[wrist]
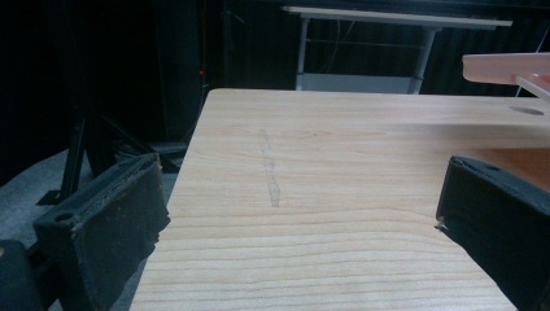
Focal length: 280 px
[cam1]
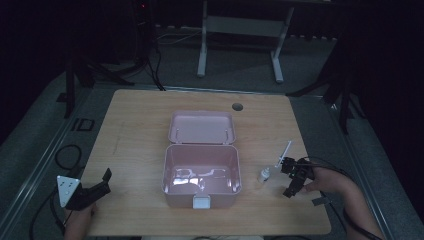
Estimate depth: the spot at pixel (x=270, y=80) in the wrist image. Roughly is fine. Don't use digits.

One hundred thirty-one centimetres.

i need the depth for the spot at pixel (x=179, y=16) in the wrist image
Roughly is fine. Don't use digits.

One hundred fourteen centimetres.

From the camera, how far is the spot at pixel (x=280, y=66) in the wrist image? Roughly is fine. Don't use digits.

One hundred twenty-eight centimetres.

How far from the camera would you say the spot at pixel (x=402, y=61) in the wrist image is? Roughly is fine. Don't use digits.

One hundred thirty-two centimetres.

